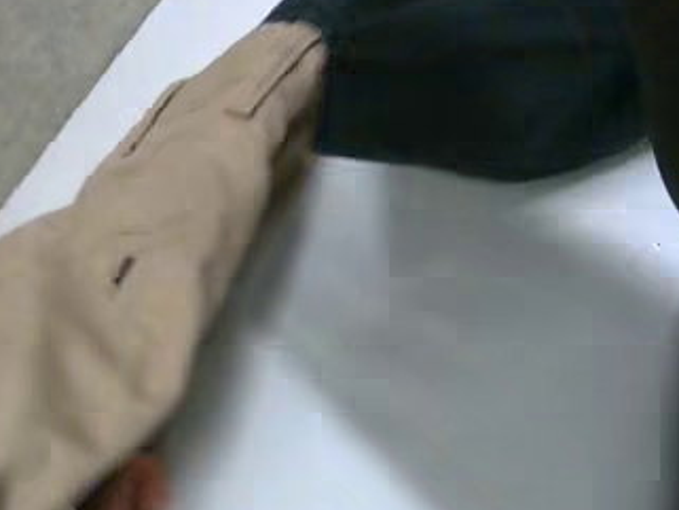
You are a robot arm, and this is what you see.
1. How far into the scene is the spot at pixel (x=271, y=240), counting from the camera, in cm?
That's 36 cm.
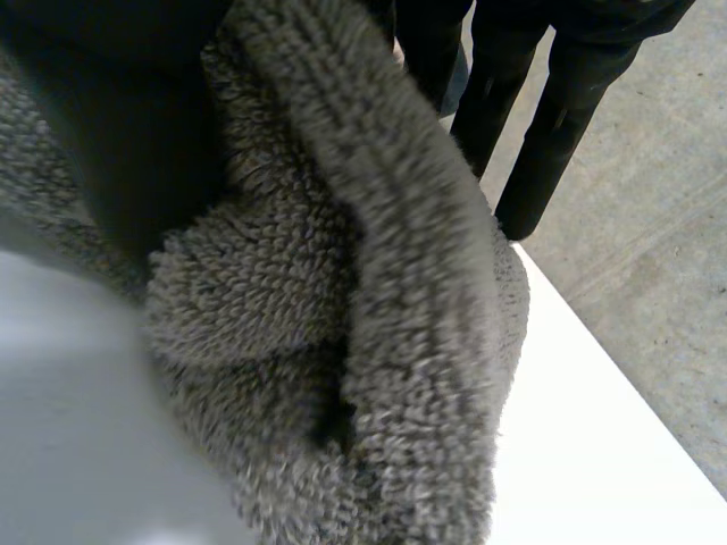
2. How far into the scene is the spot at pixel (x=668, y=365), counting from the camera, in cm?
That's 56 cm.
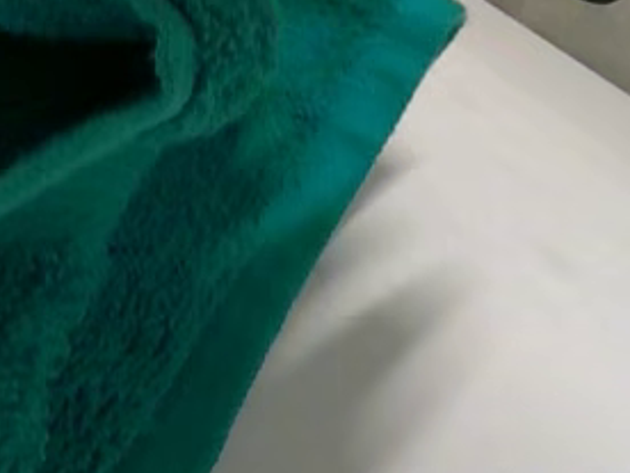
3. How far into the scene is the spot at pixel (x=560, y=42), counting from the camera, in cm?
That's 64 cm.
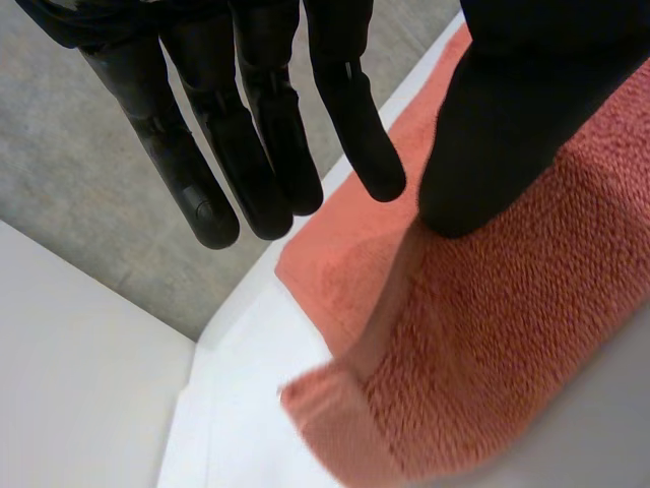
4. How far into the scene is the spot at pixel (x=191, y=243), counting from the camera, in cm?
That's 59 cm.
